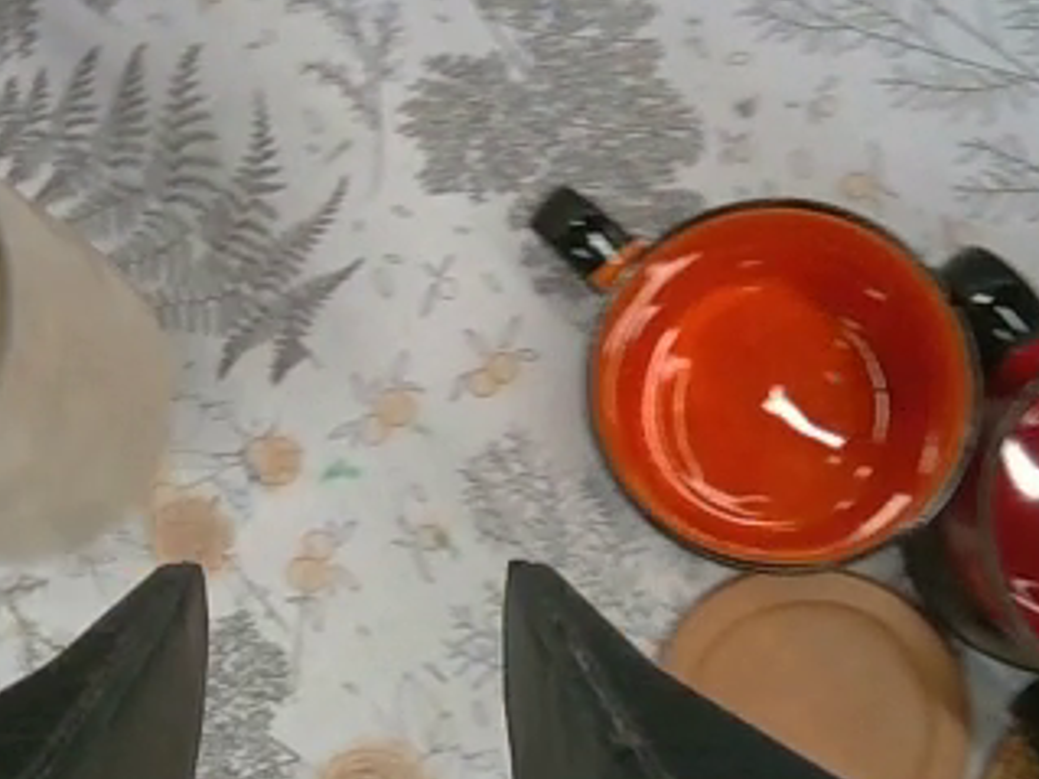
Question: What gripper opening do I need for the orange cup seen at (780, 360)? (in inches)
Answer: about 3.4in

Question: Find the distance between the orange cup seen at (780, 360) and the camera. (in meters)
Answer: about 0.372m

